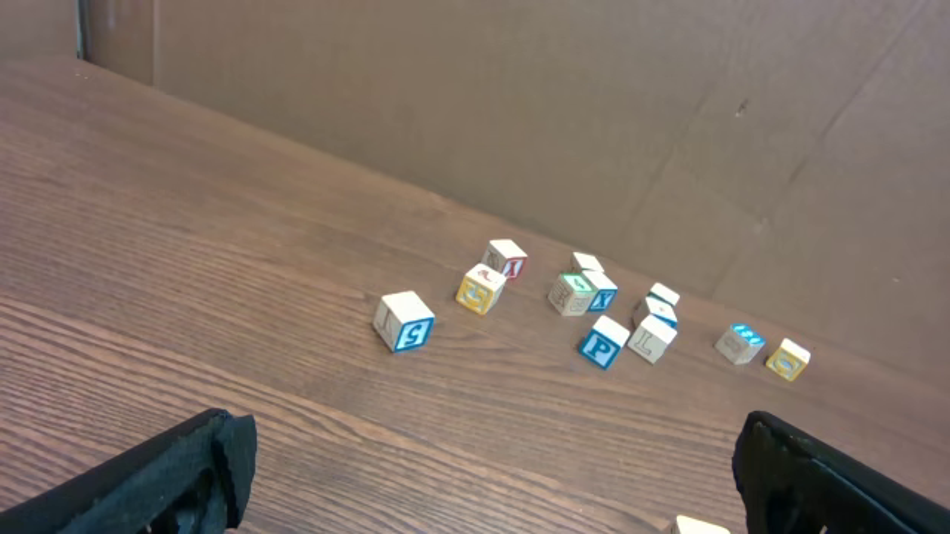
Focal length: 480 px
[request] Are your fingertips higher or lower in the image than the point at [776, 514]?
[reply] higher
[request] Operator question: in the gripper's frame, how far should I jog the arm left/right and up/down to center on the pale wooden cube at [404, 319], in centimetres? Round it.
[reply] left: 5, down: 11
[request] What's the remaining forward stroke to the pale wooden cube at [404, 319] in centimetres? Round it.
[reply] 22
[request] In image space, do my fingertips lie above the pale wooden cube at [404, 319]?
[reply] no
